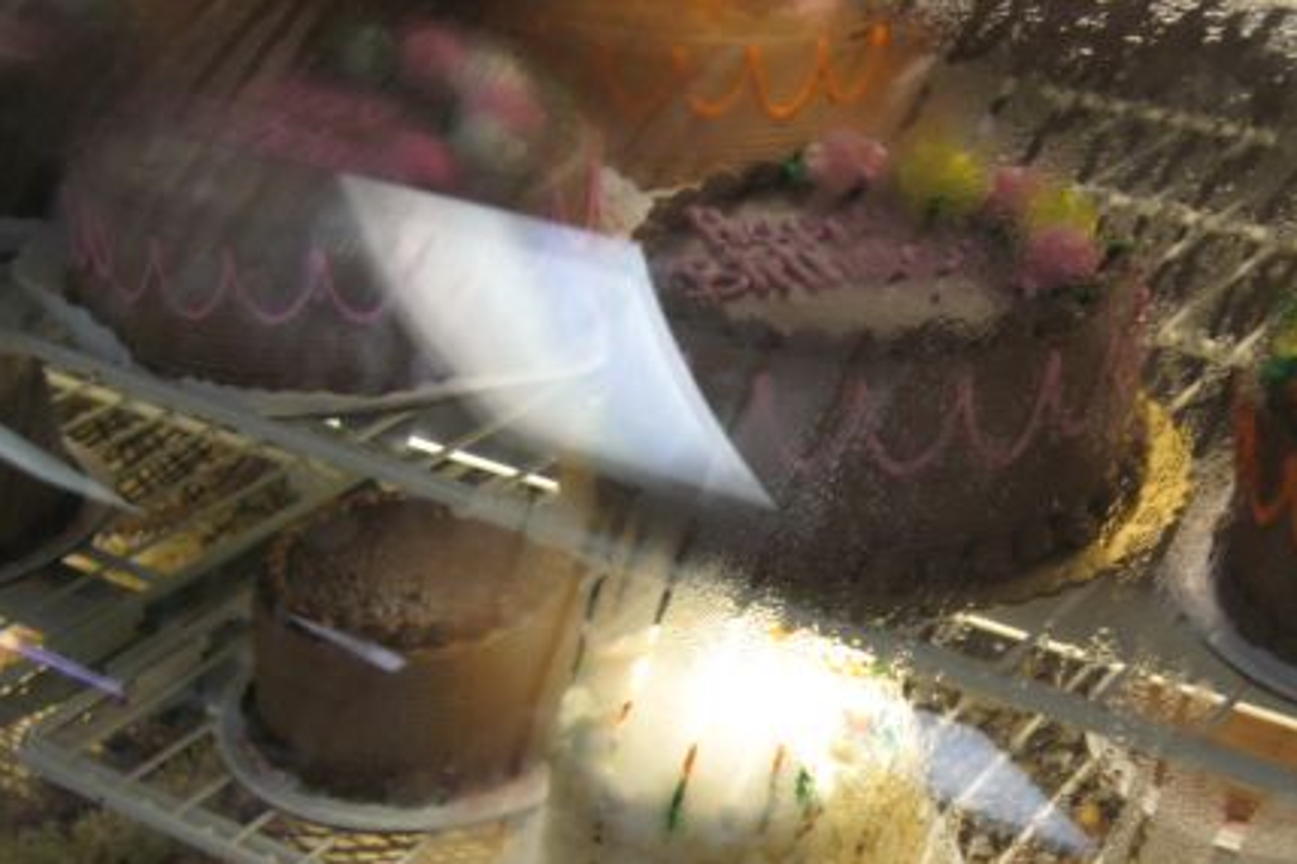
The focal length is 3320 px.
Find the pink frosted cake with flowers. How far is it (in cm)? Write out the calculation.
Location: (286, 222)
Opposite edges: (68, 289), (565, 113)
Span in the image = √((565 - 68)² + (289 - 113)²) = 527 px
Physical span ≈ 24.1 cm
Distance = focal length · physical span / span in the image = 3320 · 24.1 / 527 = 151.8 cm
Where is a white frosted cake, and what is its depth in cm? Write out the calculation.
Location: (734, 804)
Opposite edges: (553, 777), (928, 832)
Span in the image = √((928 - 553)² + (832 - 777)²) = 379 px
Physical span ≈ 17.5 cm
Distance = focal length · physical span / span in the image = 3320 · 17.5 / 379 = 153.3 cm
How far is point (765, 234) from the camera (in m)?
1.405
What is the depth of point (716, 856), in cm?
151.3
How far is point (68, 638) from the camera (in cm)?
171.3
